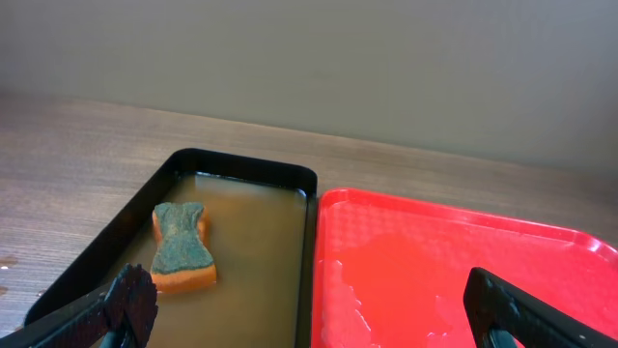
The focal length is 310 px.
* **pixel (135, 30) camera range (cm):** 53.1
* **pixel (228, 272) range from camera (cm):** 29.8
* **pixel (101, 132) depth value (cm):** 49.2
